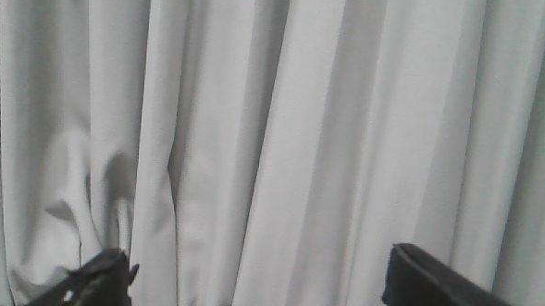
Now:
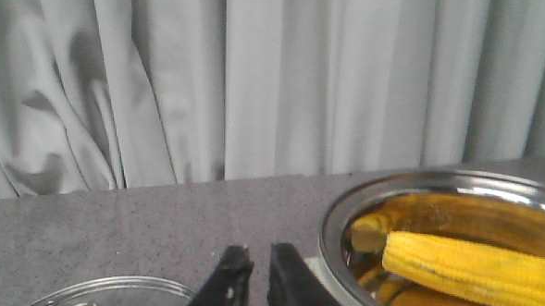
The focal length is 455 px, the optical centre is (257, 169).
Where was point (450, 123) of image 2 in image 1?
hidden
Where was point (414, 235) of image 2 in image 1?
out of view
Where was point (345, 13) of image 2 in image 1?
[375, 178]
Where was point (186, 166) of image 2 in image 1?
[191, 302]
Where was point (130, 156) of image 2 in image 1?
[137, 282]
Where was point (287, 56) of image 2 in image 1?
[313, 209]
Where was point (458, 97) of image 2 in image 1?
[482, 278]
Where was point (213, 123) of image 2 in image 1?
[228, 261]
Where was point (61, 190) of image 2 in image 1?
out of view
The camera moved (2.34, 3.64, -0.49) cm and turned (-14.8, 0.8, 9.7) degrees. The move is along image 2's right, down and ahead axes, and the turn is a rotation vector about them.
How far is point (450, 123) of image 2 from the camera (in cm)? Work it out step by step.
In image 1: hidden, so can't triangulate
Depth ≈ 73.6 cm
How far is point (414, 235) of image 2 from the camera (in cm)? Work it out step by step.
In image 1: out of view, so can't triangulate
Depth ≈ 40.7 cm
